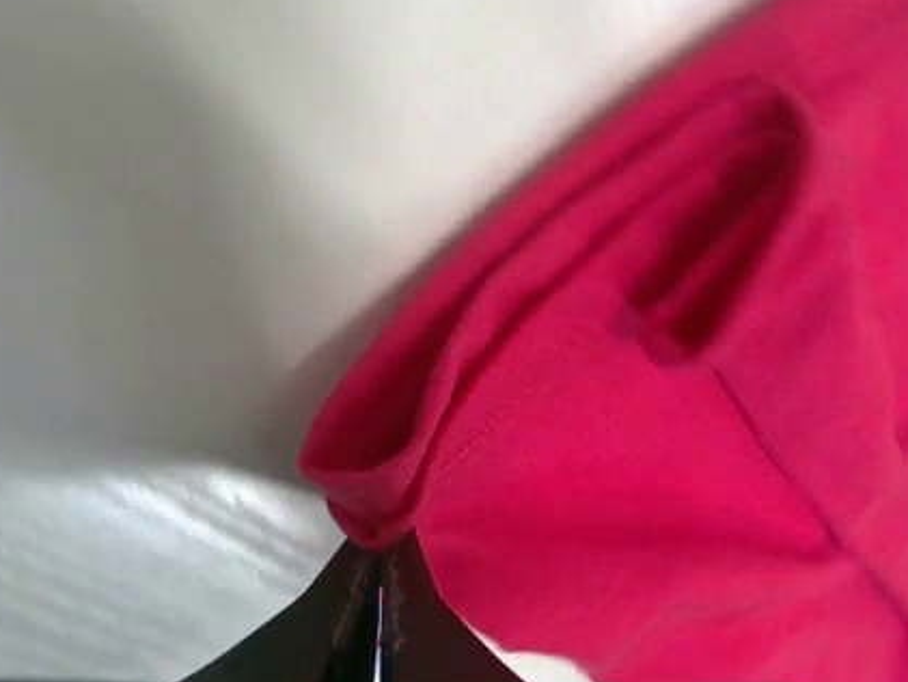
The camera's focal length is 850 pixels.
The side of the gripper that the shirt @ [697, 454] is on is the right.
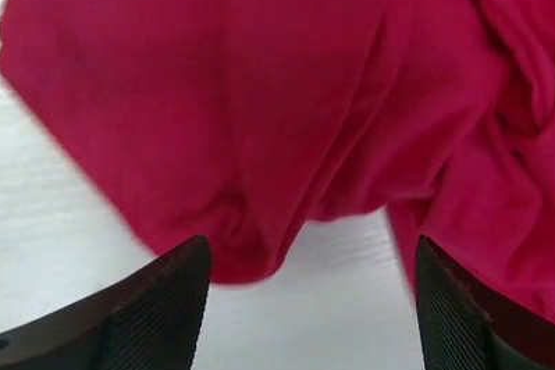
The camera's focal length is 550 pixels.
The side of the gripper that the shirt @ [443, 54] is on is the right.
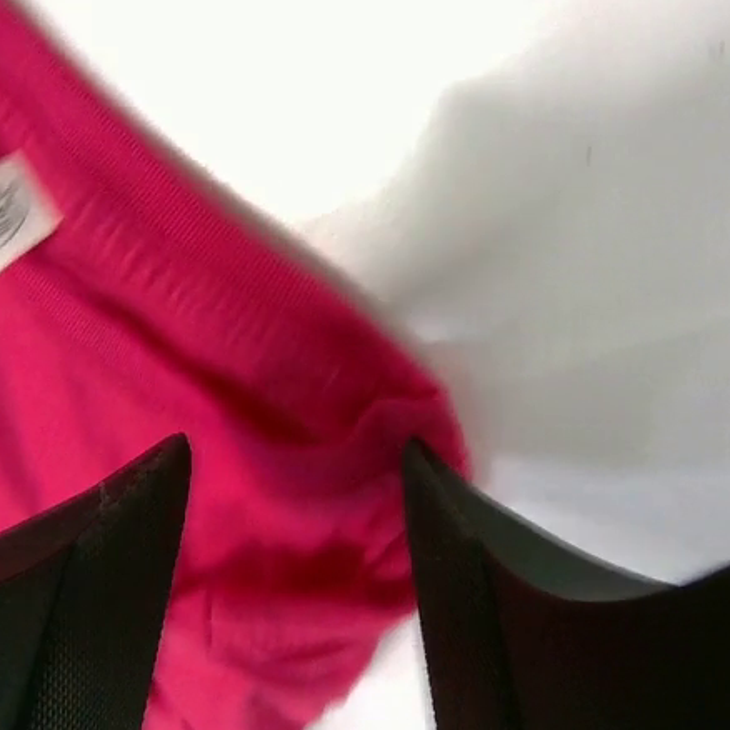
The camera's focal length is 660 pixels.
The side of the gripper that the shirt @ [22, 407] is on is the left.
